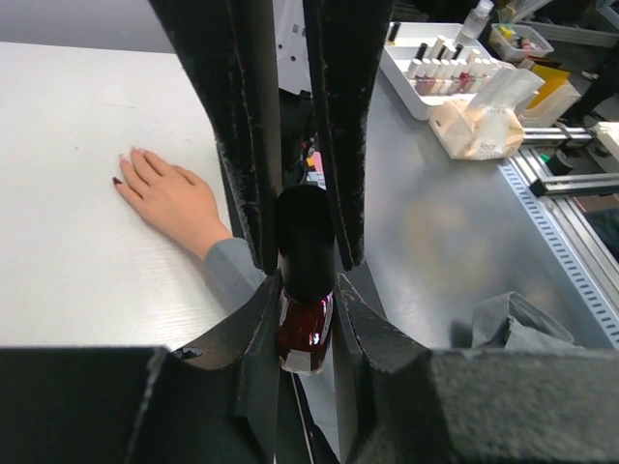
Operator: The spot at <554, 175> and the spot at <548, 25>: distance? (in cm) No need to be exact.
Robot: about 247 cm
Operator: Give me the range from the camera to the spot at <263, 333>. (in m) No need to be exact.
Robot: about 0.09 m
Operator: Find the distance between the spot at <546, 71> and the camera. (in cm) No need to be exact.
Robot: about 216 cm
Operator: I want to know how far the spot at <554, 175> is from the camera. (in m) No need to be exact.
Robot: about 0.72 m
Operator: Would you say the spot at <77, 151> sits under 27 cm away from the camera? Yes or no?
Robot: no
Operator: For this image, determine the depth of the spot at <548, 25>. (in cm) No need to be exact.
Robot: about 250 cm
